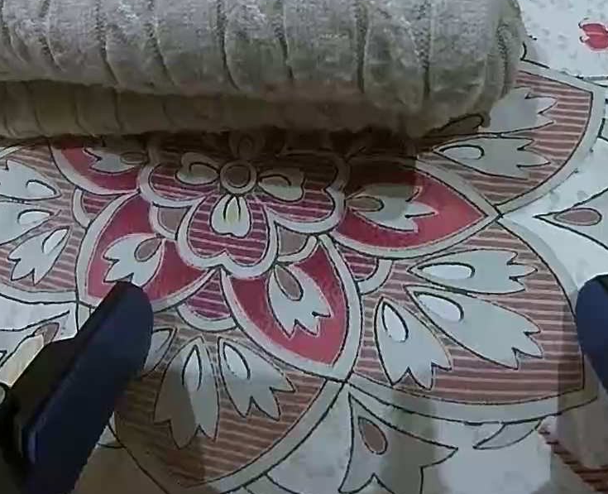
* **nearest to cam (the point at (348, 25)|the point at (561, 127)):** The point at (348, 25).
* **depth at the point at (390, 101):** 9.0 cm.
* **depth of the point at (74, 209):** 12.4 cm.
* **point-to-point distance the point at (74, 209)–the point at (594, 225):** 13.0 cm.
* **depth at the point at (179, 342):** 11.1 cm.
